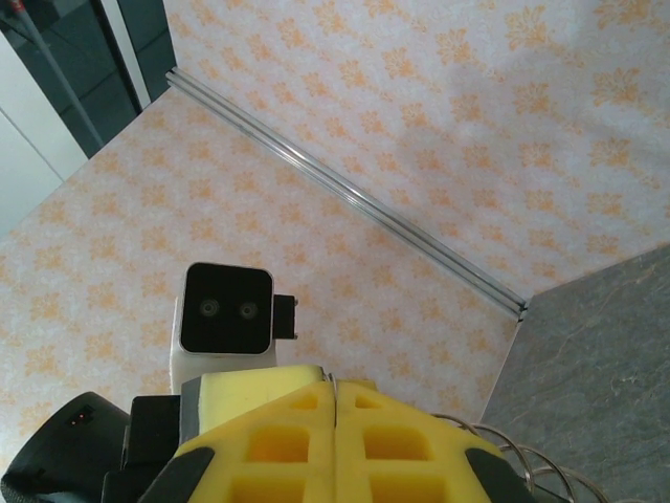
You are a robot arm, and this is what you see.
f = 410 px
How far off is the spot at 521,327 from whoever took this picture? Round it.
The depth at the spot at 521,327 is 81 cm.
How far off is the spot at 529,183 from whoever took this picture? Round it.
The depth at the spot at 529,183 is 65 cm.
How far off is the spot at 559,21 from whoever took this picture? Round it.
The depth at the spot at 559,21 is 45 cm.
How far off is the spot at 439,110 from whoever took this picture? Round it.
The depth at the spot at 439,110 is 63 cm.
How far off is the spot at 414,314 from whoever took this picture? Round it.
The depth at the spot at 414,314 is 88 cm.
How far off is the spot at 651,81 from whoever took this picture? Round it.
The depth at the spot at 651,81 is 44 cm.
